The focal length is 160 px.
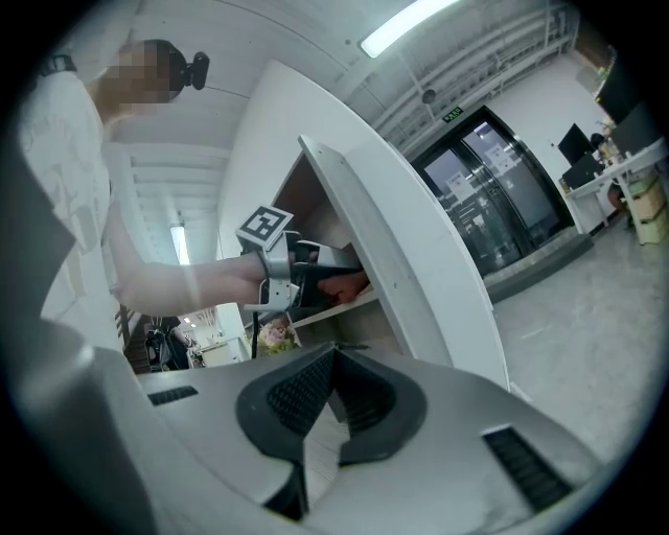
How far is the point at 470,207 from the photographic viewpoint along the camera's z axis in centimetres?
188.7

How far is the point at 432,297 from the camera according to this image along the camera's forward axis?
26.2 cm

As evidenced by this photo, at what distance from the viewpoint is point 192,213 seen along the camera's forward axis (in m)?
1.85

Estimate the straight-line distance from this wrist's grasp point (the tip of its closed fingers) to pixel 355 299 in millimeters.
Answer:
115

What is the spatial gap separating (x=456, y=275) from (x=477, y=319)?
0.09 metres

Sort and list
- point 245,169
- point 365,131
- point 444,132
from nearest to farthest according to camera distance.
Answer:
point 365,131 → point 245,169 → point 444,132

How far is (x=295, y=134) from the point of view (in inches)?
19.53

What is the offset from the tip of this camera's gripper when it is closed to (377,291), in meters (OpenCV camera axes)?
(0.059, -0.019, 0.082)

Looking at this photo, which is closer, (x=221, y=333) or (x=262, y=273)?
(x=262, y=273)

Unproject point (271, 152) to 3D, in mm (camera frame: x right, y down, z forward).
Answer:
(-310, -542, 640)

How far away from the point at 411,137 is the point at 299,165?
2915 millimetres

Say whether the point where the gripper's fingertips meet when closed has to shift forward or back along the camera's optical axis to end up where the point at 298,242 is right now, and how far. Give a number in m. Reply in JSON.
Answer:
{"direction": "forward", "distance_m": 0.108}

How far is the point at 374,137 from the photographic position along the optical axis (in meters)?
0.29

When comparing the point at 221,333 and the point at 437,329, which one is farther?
the point at 221,333

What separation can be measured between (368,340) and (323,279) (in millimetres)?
246

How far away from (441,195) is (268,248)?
107.40 inches

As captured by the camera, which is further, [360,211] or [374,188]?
[374,188]

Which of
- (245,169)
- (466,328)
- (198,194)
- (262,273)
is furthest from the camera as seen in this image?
(198,194)

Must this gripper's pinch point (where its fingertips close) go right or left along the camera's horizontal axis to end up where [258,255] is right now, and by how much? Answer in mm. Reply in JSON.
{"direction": "left", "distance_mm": 95}

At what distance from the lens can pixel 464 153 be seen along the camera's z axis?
187.6cm

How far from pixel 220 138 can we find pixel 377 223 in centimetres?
188.4

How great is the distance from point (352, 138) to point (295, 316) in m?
0.46

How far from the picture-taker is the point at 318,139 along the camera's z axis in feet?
1.36

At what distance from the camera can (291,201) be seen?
0.37 meters

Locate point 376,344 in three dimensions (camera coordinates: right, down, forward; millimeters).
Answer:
(102, 198, 355)

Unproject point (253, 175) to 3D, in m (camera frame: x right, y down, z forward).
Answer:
(-0.493, -0.537, 0.817)

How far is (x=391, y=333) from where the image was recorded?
12.86 inches
